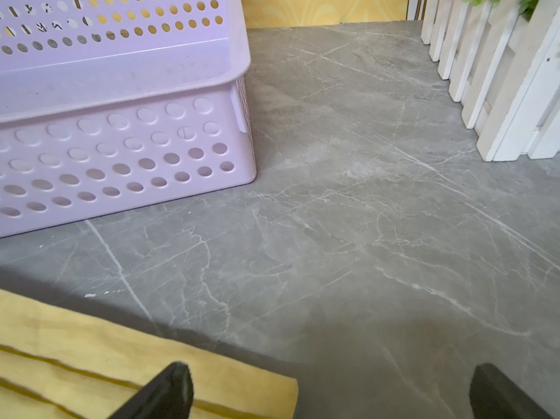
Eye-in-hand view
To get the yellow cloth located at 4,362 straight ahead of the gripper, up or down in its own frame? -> down
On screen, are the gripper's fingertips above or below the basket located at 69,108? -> below
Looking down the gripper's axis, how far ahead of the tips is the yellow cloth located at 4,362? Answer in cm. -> 3.3
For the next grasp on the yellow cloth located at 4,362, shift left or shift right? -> left
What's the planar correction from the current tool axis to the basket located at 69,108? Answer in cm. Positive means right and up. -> -12.8, 6.3
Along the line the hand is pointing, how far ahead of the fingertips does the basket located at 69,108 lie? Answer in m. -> 0.091
